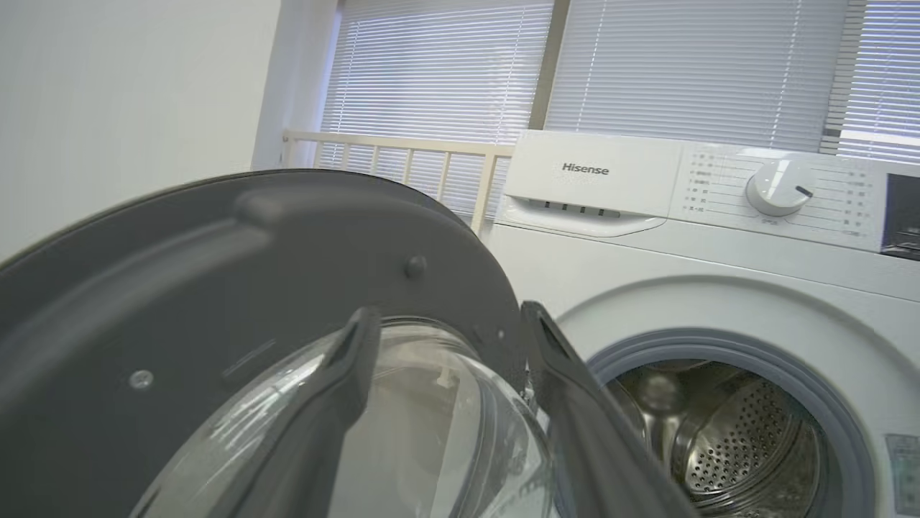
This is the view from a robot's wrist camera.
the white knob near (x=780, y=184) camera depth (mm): 317
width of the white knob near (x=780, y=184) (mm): 62
